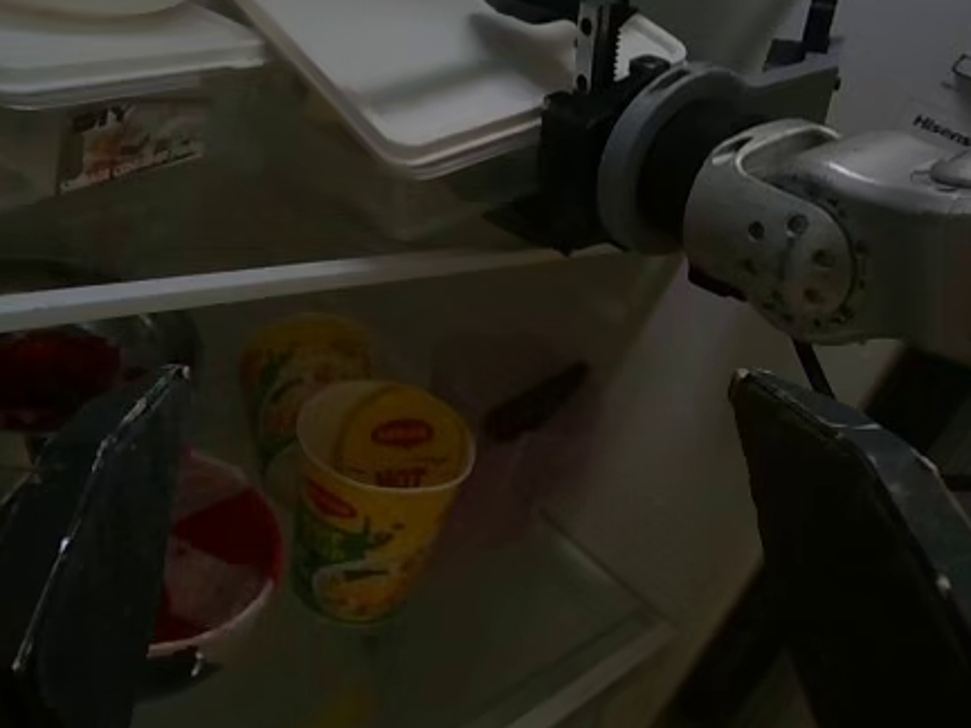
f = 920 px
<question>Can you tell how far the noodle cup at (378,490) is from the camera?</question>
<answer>roughly 405 mm</answer>
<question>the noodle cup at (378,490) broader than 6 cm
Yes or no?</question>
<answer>yes</answer>
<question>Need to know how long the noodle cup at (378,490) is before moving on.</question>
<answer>roughly 119 mm</answer>
